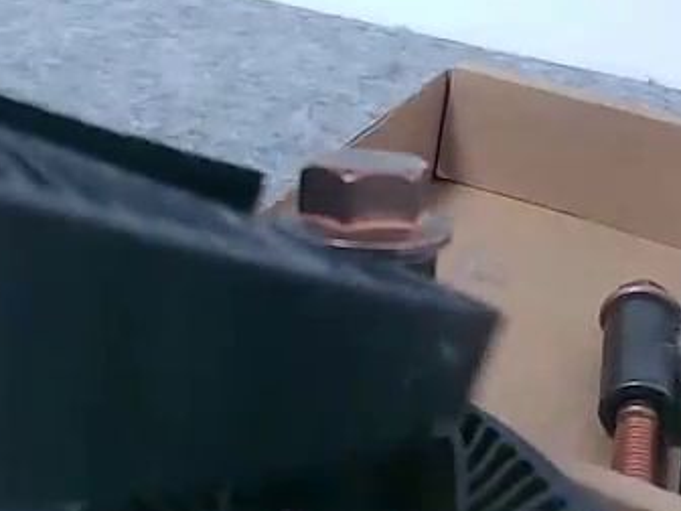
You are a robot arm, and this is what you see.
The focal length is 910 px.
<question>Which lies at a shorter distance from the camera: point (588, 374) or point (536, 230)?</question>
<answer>point (588, 374)</answer>
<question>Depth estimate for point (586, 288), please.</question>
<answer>roughly 25.5 centimetres</answer>
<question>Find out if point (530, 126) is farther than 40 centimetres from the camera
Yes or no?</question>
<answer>no</answer>
